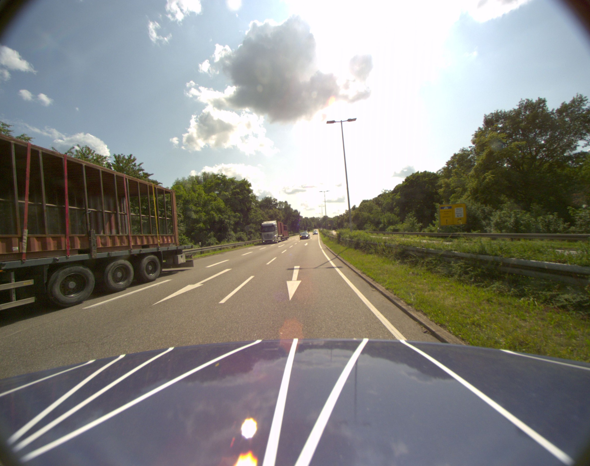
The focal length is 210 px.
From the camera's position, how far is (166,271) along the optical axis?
10764mm

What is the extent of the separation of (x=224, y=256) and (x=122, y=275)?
1157cm

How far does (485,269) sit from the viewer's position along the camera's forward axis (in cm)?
451

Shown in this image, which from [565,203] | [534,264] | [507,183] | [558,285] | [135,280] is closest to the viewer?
[558,285]

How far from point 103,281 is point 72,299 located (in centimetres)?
79

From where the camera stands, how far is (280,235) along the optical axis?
39.1m

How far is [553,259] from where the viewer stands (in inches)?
147

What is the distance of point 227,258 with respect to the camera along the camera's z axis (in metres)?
16.2

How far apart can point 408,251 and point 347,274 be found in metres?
2.36

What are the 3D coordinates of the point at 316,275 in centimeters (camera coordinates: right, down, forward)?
(79, 155, 804)

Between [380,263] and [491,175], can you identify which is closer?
[380,263]

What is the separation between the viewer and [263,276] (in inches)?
322

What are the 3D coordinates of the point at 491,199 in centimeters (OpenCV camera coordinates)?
(2250, -415, 2389)

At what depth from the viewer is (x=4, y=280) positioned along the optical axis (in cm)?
415

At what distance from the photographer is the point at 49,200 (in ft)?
22.5

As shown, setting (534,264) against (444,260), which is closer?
(534,264)

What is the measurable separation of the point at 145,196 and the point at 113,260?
428 cm

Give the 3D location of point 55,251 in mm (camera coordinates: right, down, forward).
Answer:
(-5723, 376, 4937)

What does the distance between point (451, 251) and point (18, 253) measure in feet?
33.0

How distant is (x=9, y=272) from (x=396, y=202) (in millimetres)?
69934

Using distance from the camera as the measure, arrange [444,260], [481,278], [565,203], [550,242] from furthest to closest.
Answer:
[565,203], [550,242], [444,260], [481,278]

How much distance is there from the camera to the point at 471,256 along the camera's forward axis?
474cm

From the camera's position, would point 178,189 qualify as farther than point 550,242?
Yes
